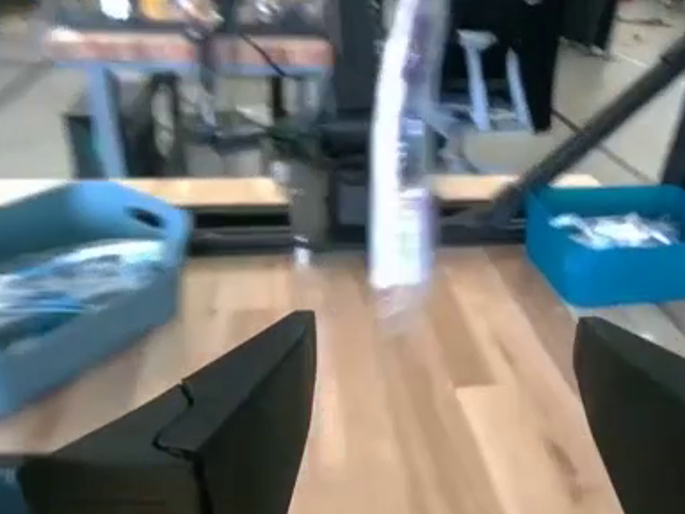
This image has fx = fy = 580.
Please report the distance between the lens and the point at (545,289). 541 millimeters
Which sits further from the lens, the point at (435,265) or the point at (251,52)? the point at (251,52)
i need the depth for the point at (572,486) 349 millimeters
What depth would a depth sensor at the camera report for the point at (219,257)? 578 millimeters
